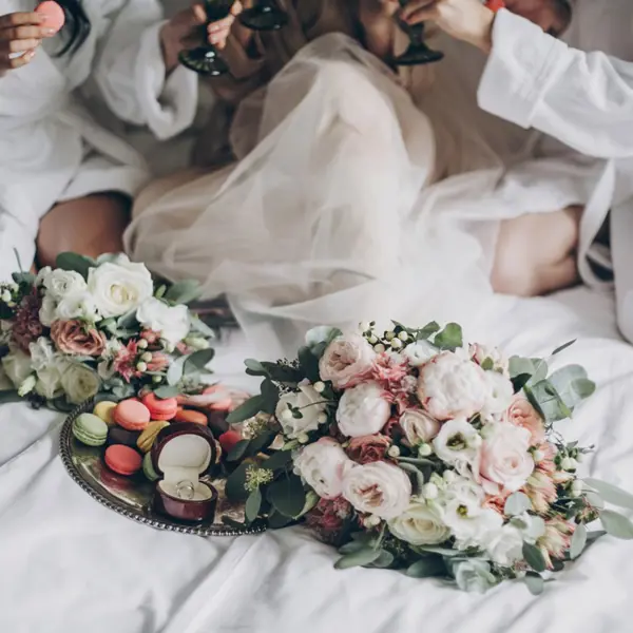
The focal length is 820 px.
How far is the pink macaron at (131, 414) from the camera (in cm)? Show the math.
Opposite edges: (113, 414), (150, 414)
Actual size ≈ 4.0 cm
Size in the image = 150 - 113 = 37 px
Distance = focal length × actual size / size in the image = 820 × 4.0 / 37 = 88.6 cm
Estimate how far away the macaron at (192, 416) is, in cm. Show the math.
Opposite edges: (175, 414), (207, 419)
Actual size ≈ 3.5 cm
Size in the image = √((207 - 175)² + (419 - 414)²) = 32 px
Distance = focal length × actual size / size in the image = 820 × 3.5 / 32 = 89.7 cm
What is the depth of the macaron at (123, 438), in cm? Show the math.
Opposite edges: (108, 434), (137, 438)
Actual size ≈ 3.2 cm
Size in the image = √((137 - 108)² + (438 - 434)²) = 29 px
Distance = focal length × actual size / size in the image = 820 × 3.2 / 29 = 90.5 cm
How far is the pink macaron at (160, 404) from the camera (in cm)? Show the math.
Opposite edges: (141, 401), (177, 401)
Actual size ≈ 3.9 cm
Size in the image = 177 - 141 = 36 px
Distance = focal length × actual size / size in the image = 820 × 3.9 / 36 = 88.8 cm
